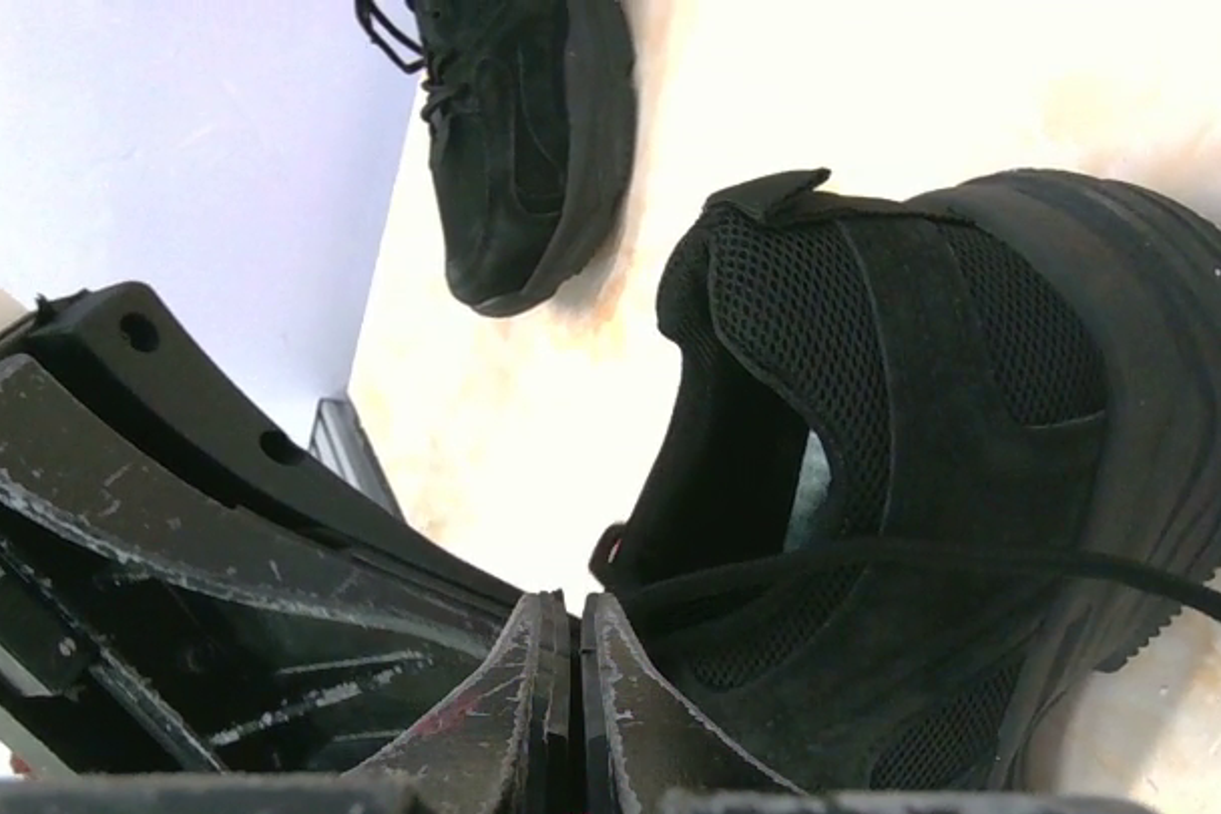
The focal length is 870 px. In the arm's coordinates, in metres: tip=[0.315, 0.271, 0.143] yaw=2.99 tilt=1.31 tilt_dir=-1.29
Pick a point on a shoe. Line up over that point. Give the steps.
Shoe: pixel (525, 61)
Where the gripper would land: (721, 615)
Error right in the image: about -0.159 m
Error up in the image: about 0.241 m
Image right, in the arm's axes = (cos(yaw), sin(yaw)) = (cos(2.99), sin(2.99)) = (-0.989, 0.151)
Image up, in the arm's axes = (-sin(yaw), cos(yaw)) = (-0.151, -0.989)
Move = error right * image right + error up * image up = -0.159 * (-0.989, 0.151) + 0.241 * (-0.151, -0.989) = (0.121, -0.262) m
New position = tip + move = (0.315, 0.271) + (0.121, -0.262) = (0.436, 0.009) m
Length of the move = sqrt(0.121^2 + (-0.262)^2) = 0.289 m
Lined up to begin with (within 0.02 m)? 0.289 >= 0.02, so no
